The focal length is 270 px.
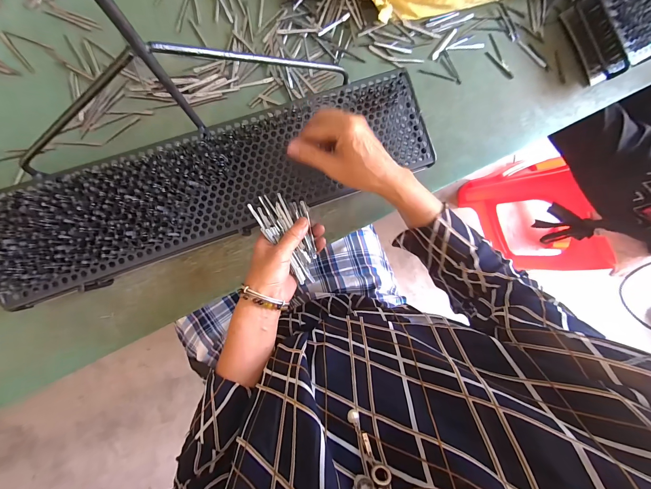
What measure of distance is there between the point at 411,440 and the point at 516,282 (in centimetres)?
21.8

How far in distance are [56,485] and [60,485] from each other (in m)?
0.012

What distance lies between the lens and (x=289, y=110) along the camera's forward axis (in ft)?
1.231

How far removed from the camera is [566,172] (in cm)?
72.6

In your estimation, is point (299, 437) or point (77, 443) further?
point (77, 443)

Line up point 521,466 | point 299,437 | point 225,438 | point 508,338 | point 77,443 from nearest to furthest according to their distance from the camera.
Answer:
point 521,466 < point 299,437 < point 508,338 < point 225,438 < point 77,443

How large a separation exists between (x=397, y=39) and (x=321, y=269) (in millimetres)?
423

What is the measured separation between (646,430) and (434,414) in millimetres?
120

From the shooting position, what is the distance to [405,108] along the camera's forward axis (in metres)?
0.400

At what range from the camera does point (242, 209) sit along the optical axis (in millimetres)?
374

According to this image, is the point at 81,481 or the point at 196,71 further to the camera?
the point at 81,481

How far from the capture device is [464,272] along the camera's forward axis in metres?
0.331

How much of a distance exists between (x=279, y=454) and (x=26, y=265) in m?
0.373

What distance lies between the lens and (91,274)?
13.88 inches

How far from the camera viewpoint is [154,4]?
416 mm

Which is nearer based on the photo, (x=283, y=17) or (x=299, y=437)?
(x=299, y=437)

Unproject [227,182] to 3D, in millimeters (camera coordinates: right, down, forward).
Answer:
(-133, -84, 372)

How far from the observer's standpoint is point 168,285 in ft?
1.408

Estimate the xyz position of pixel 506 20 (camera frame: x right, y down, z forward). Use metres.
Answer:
(0.331, -0.410, 0.501)

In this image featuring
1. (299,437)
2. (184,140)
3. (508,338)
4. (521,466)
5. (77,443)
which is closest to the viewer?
(521,466)

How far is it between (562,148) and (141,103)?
0.945 metres

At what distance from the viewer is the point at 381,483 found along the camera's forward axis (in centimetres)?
19.5

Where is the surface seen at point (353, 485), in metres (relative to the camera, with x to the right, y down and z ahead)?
(0.020, 0.174, 0.198)
